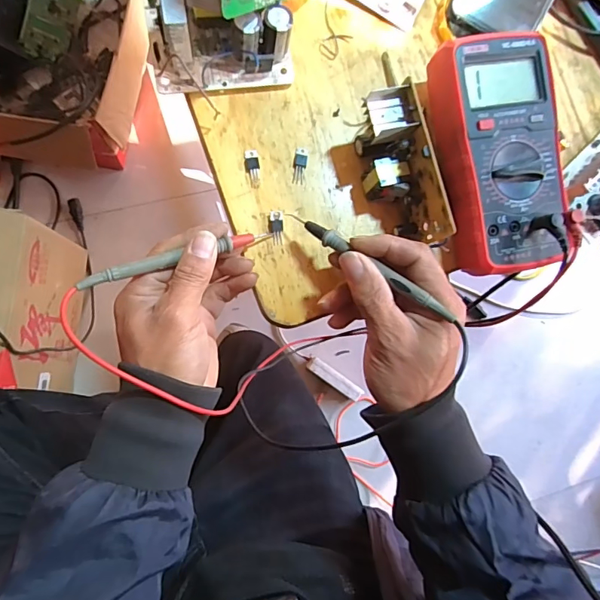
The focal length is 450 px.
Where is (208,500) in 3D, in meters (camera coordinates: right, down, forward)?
(-0.103, 0.224, 0.503)

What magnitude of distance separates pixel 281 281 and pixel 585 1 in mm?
375

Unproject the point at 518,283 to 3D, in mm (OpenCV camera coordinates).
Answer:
(472, -37, 974)

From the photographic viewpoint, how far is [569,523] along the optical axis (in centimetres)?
94.5

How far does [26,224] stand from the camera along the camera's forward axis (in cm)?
58.1

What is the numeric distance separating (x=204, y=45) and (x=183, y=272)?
18.8 centimetres

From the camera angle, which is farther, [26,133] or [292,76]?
[26,133]

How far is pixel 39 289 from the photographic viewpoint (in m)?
0.648

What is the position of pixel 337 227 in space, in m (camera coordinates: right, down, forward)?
(0.031, -0.060, 0.371)

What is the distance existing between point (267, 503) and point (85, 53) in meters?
0.818

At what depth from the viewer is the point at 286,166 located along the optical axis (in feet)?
1.201

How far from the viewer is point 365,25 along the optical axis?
38.5cm

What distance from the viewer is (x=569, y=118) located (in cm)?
40.9

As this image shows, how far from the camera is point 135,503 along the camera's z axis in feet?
0.881

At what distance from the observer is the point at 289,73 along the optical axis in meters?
0.368

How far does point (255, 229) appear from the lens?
0.359 metres

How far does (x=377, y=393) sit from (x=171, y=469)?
148 millimetres

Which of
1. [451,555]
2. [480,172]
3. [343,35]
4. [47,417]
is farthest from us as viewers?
[47,417]

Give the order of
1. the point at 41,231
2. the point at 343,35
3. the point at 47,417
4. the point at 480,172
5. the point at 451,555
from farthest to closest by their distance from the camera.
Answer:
1. the point at 41,231
2. the point at 47,417
3. the point at 343,35
4. the point at 480,172
5. the point at 451,555

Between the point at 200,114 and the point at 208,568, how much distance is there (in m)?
0.400

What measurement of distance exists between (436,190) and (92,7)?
0.849m

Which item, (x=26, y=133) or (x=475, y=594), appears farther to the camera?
(x=26, y=133)
